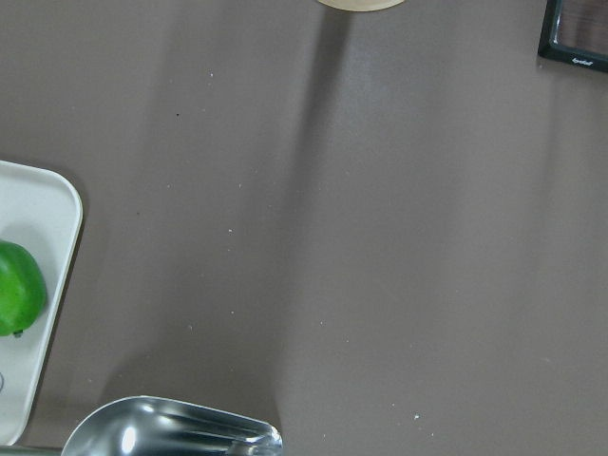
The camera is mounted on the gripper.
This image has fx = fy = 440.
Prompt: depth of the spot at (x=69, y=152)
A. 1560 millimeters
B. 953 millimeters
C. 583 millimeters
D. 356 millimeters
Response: D.

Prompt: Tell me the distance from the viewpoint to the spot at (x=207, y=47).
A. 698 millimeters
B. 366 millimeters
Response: B.

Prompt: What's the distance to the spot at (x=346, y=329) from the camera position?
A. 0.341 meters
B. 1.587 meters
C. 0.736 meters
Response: A.

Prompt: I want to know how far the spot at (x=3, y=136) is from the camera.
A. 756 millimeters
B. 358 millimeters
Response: B.

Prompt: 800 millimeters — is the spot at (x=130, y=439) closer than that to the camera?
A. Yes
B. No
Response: A.

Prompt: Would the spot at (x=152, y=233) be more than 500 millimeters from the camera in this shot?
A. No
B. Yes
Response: A.

